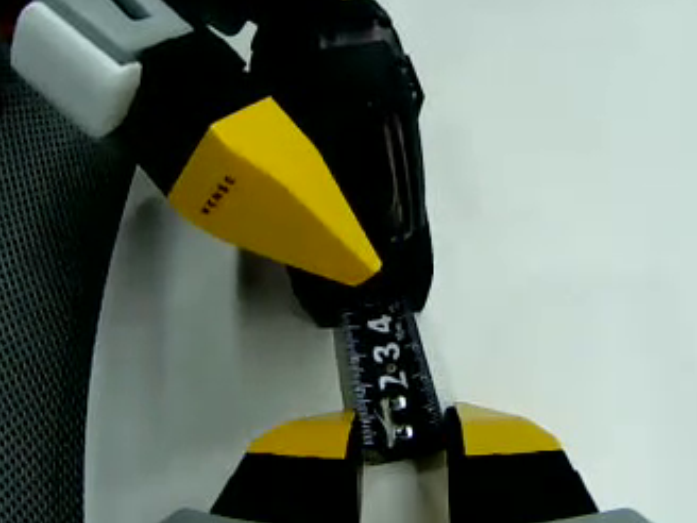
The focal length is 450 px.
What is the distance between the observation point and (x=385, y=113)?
0.340 feet

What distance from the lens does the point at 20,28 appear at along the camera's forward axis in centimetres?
6.5

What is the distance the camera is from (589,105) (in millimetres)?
193

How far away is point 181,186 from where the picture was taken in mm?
90

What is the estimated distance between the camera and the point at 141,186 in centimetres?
20.8

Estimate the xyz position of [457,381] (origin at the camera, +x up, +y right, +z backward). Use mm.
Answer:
(-38, 33, -134)

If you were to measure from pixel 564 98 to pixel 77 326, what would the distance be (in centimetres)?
25.6

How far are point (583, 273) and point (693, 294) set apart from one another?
4.6cm

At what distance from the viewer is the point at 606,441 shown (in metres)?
0.113

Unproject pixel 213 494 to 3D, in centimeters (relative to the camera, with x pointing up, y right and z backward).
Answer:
(-7.4, -4.3, -12.5)

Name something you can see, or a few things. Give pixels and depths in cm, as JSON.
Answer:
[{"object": "short numbered blade", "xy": [381, 353], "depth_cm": 12.9}, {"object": "black tape measure case", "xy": [370, 137], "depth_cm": 10.6}]

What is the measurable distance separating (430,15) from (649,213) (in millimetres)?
193

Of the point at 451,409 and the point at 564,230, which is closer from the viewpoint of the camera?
the point at 451,409

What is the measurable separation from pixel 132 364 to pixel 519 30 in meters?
0.273

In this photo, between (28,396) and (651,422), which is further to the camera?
(28,396)

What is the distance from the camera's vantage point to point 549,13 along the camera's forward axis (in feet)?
0.815

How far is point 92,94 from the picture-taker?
0.075 metres

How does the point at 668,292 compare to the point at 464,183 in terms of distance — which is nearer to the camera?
the point at 668,292
